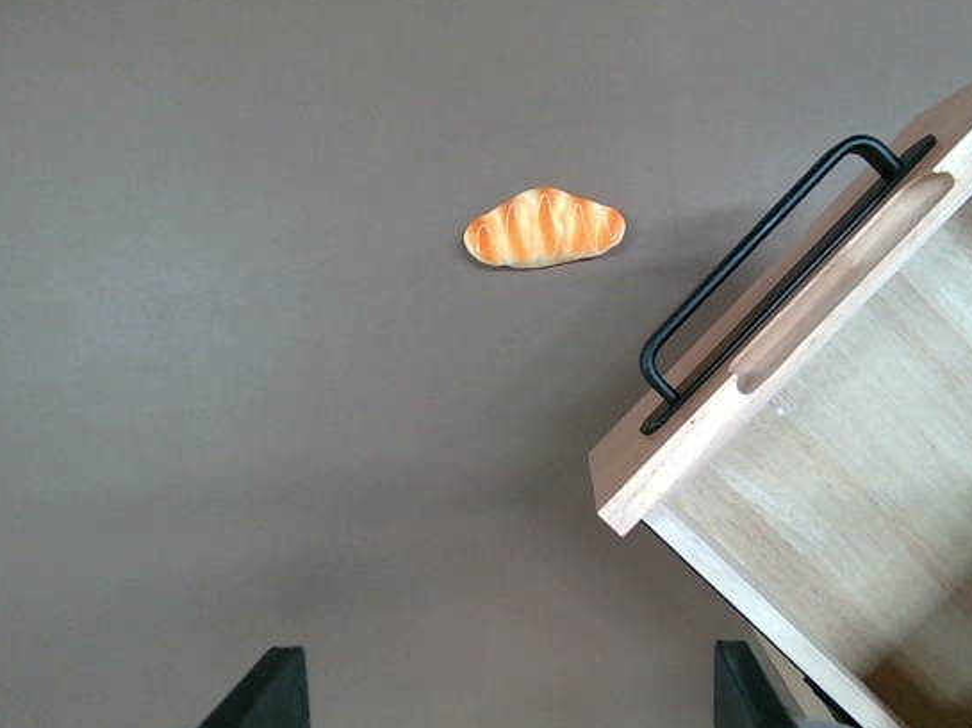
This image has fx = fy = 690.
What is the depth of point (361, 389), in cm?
62.1
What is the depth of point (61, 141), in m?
0.60
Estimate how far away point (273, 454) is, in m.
0.63
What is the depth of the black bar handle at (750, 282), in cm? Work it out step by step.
Physical size ≈ 16.4 cm
Edge pixels: (651, 387), (883, 145)
Apparent size = √((883 - 651)² + (387 - 145)²) = 335 px
Depth = focal length · physical size / apparent size = 690 · 16.4 / 335 = 33.8 cm
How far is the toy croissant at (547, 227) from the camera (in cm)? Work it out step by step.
Physical size ≈ 13.4 cm
Edge pixels: (468, 227), (625, 227)
Apparent size = 625 - 468 = 157 px
Depth = focal length · physical size / apparent size = 690 · 13.4 / 157 = 58.9 cm
